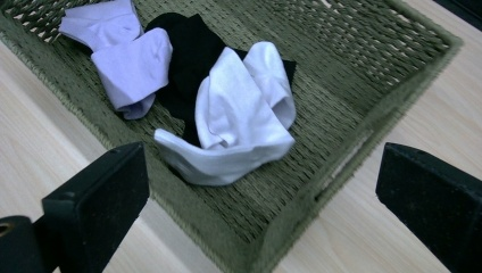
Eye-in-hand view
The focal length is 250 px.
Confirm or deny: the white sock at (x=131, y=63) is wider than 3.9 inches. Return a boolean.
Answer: False
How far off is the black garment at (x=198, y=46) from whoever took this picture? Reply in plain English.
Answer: That's 12.0 inches.
